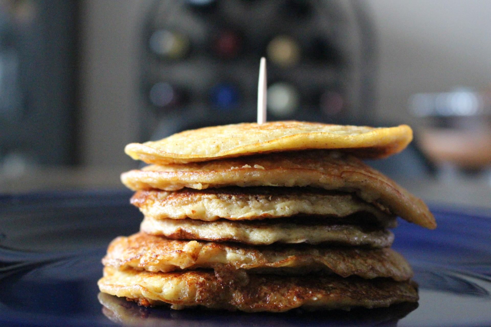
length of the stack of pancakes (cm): 8.1
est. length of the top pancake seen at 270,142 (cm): 7.3
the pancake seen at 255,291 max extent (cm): 7.9
